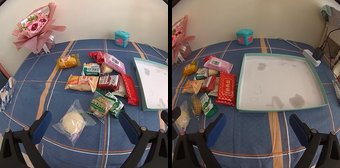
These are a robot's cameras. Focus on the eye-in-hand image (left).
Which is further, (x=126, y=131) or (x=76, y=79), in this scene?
(x=76, y=79)

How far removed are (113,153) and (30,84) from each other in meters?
0.426

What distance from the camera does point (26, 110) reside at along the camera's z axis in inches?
9.61

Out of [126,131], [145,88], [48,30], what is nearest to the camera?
[126,131]

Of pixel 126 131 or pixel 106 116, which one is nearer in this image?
pixel 126 131

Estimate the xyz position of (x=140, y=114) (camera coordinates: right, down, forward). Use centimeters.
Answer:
(17.3, 8.9, 18.3)

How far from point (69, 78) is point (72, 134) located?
0.180 meters

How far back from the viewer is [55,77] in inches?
12.51

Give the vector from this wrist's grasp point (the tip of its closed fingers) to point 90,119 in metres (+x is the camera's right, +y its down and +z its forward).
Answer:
(0.017, 0.054, 0.078)

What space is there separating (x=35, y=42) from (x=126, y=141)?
0.578m

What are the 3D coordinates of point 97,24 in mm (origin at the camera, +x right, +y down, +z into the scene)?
(82, -384, 397)

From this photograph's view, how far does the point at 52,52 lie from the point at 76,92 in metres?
0.355

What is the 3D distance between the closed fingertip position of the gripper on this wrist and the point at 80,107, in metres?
0.082

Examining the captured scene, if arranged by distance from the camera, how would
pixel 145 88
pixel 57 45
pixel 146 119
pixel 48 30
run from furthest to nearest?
pixel 57 45 > pixel 48 30 > pixel 145 88 > pixel 146 119

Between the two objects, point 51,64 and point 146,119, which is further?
point 51,64

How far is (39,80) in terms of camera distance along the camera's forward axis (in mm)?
329

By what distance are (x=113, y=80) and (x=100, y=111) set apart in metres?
0.097

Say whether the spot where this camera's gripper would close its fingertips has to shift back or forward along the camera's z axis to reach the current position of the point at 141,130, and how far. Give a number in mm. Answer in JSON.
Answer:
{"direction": "back", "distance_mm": 74}

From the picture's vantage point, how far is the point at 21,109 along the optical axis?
0.251 m

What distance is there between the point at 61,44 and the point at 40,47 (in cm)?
19.5

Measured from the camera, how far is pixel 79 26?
0.425 m

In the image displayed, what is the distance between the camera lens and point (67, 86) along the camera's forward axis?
0.827 feet

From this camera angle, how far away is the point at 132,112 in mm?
192

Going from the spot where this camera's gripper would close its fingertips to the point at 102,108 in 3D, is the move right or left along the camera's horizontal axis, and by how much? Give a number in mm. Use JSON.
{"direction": "right", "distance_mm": 46}

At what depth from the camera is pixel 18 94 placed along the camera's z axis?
0.991 feet

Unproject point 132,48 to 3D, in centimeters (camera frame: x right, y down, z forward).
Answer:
(28.8, -22.1, 37.8)

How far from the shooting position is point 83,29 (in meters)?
0.437
